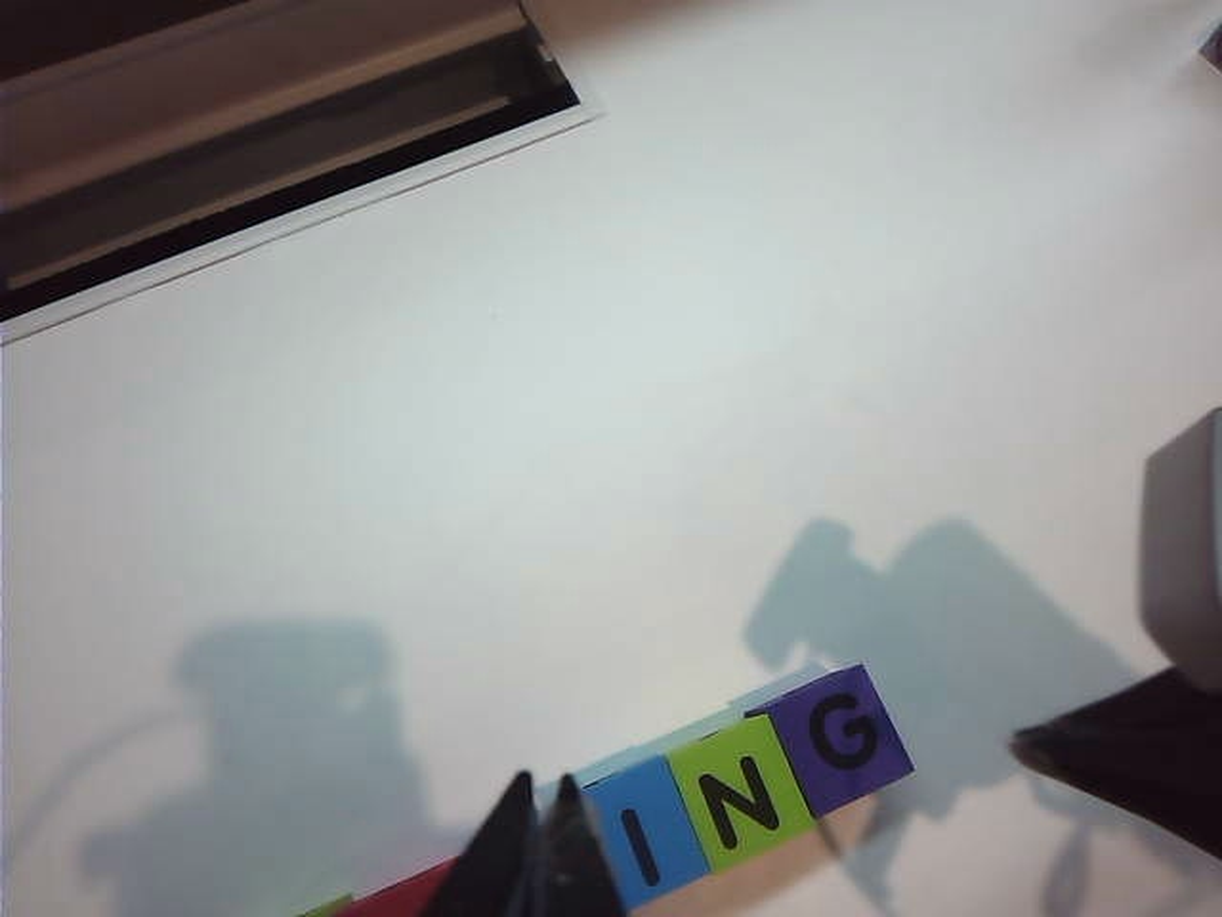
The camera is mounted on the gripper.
Check whether the purple block @ 837,734 measures more than 80 millimetres from side to side.
a) No b) Yes
a
